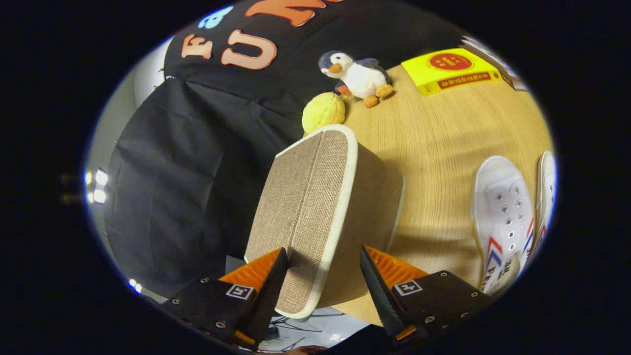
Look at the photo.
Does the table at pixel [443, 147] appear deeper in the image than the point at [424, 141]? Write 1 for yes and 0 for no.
0
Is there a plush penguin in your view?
Yes, a plush penguin is sitting near the top of the view.
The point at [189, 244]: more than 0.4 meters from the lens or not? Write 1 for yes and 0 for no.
1
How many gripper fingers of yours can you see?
Two of your gripper fingers are visible.
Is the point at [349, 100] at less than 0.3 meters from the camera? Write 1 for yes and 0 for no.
0
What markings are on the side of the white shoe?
The white shoe has red and blue stripes on its side.
